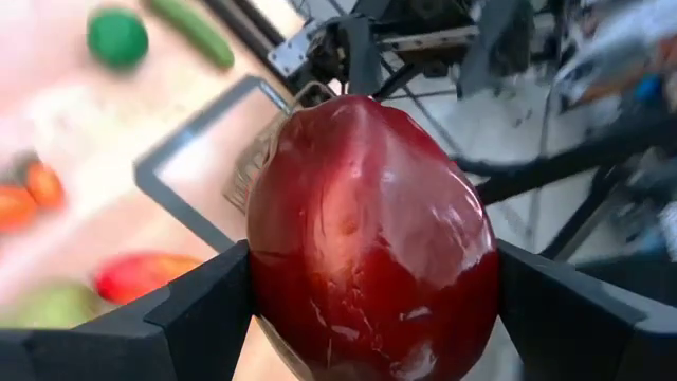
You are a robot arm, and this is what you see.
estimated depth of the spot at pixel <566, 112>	452 centimeters
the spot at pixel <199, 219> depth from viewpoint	47 centimeters
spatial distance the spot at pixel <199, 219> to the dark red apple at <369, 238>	44 centimeters
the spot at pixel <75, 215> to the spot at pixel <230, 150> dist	21 centimeters
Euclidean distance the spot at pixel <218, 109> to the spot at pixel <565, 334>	55 centimeters
